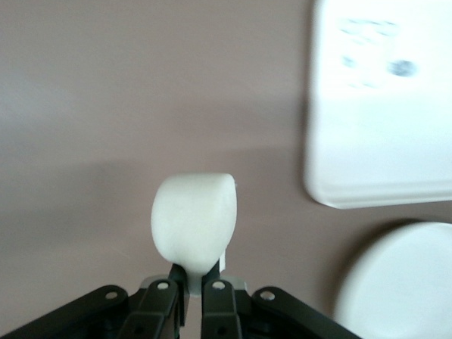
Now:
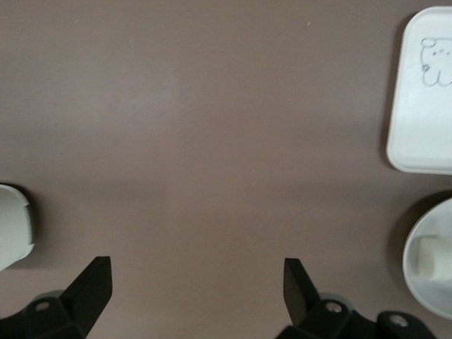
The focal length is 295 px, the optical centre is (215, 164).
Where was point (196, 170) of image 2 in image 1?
[21, 254]
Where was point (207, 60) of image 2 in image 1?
[9, 58]
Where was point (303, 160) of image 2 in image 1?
hidden
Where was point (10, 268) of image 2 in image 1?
out of view
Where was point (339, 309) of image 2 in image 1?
on the gripper
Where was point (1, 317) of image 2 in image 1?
on the gripper
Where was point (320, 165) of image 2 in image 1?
hidden
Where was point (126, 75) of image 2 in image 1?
out of view
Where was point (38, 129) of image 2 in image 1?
out of view
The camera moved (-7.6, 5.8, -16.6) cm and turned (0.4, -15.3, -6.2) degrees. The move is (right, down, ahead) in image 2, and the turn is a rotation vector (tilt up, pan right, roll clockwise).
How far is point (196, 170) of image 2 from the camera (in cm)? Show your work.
Same point in image 1: (21, 254)
Lens distortion: small
Without the rotation = (21, 254) rotated by (-0.4, 15.3, 6.2) degrees = (111, 230)
Parallax in x = 111 - 196 = -85 px
Pixels from centre = 111 - 215 = -104 px
Depth = (focal length * move right - pixels from centre * move ahead) / parallax = (295 * (-7.6) - (-104) * (-16.6)) / (-85) = (-2242 - 1726.4) / (-85) = -3968.4 / (-85) = 46.7 cm
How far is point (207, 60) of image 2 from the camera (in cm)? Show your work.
Same point in image 1: (9, 58)
Lens distortion: small
Without the rotation = (9, 58) rotated by (-0.4, 15.3, 6.2) degrees = (120, 58)
Parallax in x = 120 - 207 = -87 px
Pixels from centre = 120 - 215 = -95 px
Depth = (focal length * move right - pixels from centre * move ahead) / parallax = (295 * (-7.6) - (-95) * (-16.6)) / (-87) = (-2242 - 1577) / (-87) = -3819 / (-87) = 43.9 cm
